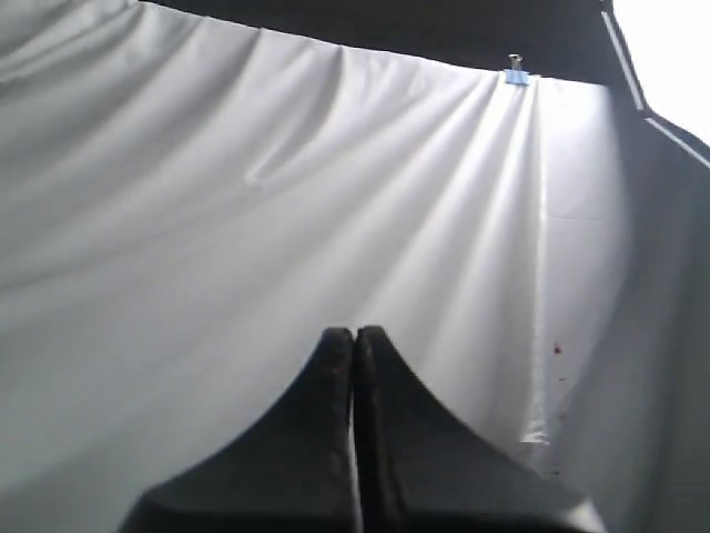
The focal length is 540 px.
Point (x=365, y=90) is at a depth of 0.987 m.
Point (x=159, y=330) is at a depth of 0.840 m.
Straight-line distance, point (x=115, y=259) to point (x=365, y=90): 0.509 m.
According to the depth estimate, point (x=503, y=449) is 1.044 m from the camera.
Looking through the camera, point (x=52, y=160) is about 0.817 m away.
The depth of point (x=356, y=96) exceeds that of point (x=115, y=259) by 0.148 m.
